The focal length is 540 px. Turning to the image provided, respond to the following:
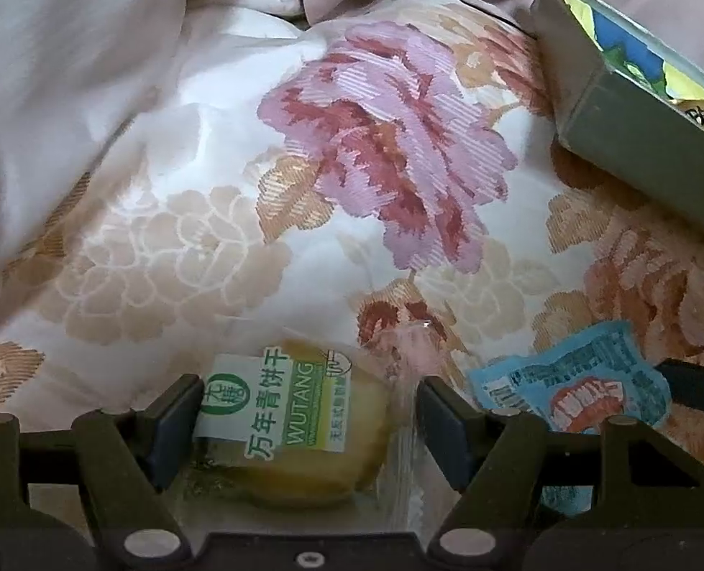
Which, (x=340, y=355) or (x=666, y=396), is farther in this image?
(x=666, y=396)

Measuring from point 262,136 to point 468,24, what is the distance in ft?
0.400

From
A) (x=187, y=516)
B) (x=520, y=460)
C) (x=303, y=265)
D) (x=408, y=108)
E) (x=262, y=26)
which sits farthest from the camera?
(x=262, y=26)

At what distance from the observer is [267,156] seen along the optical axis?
8.25 inches

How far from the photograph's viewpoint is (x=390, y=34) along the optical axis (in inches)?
8.41

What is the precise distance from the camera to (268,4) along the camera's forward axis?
0.264 m

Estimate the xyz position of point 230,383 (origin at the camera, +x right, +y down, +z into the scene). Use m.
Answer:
(-0.030, 0.024, 0.128)

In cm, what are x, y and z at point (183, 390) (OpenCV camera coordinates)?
(-3.9, 2.5, 12.0)

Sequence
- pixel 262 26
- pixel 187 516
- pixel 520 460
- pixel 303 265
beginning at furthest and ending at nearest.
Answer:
1. pixel 262 26
2. pixel 303 265
3. pixel 187 516
4. pixel 520 460

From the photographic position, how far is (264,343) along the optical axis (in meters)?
0.169

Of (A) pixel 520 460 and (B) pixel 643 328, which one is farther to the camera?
(B) pixel 643 328

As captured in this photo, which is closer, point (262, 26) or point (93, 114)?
point (93, 114)

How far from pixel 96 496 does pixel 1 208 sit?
8.5cm

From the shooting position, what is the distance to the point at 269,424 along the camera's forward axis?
123 mm

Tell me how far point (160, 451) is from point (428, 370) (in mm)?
105

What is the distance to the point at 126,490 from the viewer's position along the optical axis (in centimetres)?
7.0

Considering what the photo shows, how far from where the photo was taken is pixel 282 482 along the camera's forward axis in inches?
4.80

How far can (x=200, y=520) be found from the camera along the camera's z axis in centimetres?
12.5

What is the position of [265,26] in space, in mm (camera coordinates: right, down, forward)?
(-44, -136, 255)

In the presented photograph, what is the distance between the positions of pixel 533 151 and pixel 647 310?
91 mm

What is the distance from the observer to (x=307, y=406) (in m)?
0.126

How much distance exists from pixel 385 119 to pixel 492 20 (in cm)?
12.9

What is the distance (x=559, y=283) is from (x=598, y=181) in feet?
0.154
